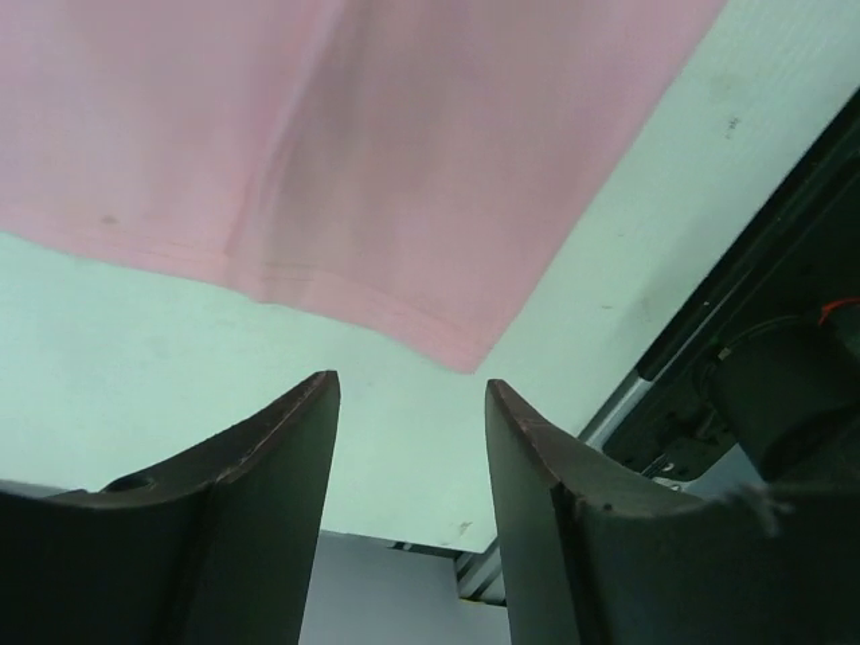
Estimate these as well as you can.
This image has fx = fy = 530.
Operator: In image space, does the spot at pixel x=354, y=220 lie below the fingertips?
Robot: No.
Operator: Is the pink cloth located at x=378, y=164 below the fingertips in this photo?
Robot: No.
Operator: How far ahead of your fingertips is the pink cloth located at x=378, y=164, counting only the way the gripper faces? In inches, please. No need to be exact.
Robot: 4 in or so.
